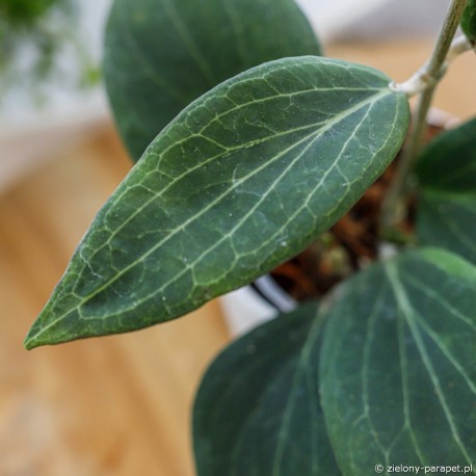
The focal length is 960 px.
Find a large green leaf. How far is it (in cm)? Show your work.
Position in the image: (229, 194)
Edges: (26, 344), (388, 79)
Apparent size = sqrt((388 - 26)**2 + (344 - 79)**2) = 449 px
Physical size ~ 11.0 cm
Distance from the camera = focal length * physical size / apparent size = 960 * 11.0 / 449 = 23.5 cm
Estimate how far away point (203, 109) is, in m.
0.237
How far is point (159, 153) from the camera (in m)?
0.235
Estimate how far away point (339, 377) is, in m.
0.272
